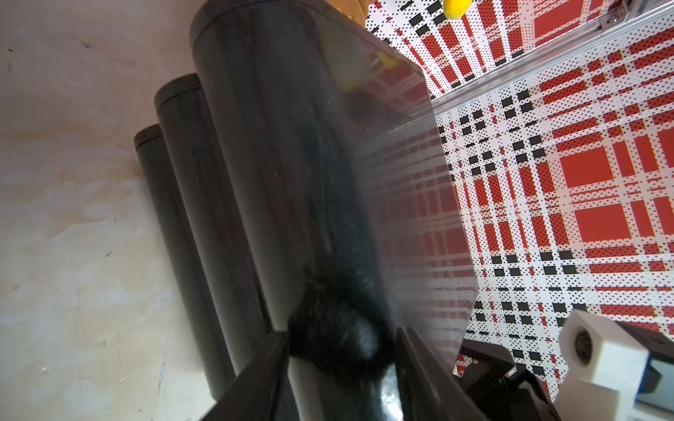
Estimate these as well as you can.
The picture puts the surface at (540, 307) at a depth of twenty-two inches.
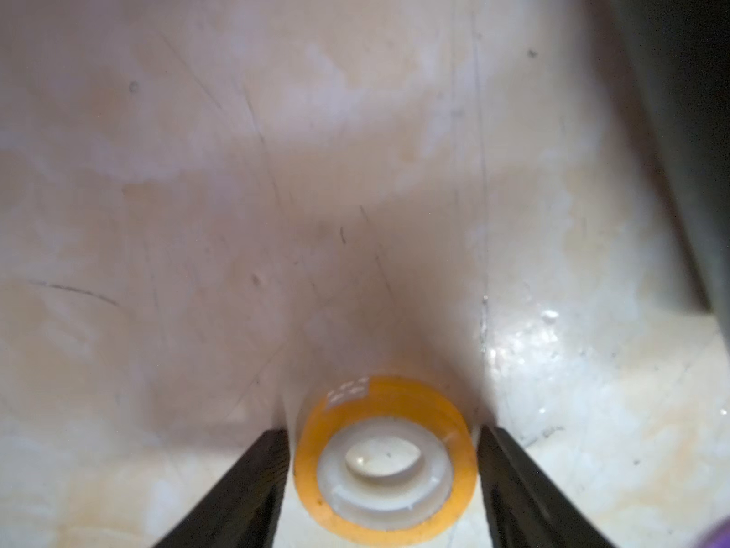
The picture puts the surface at (576, 203) at a depth of three inches.
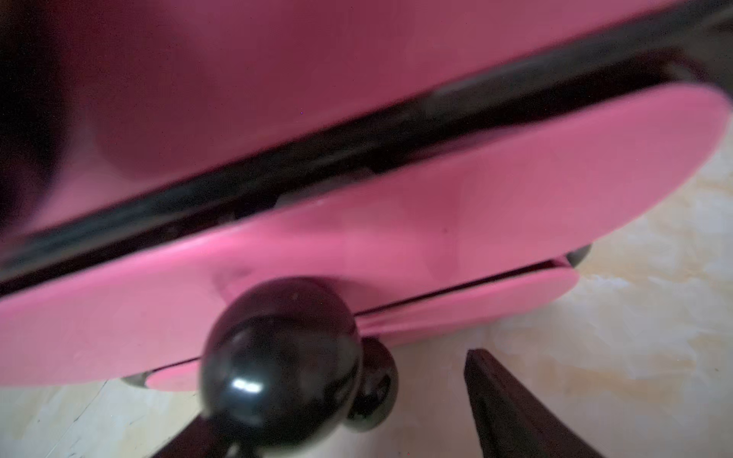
The picture puts the surface at (430, 381) at a depth of five inches.
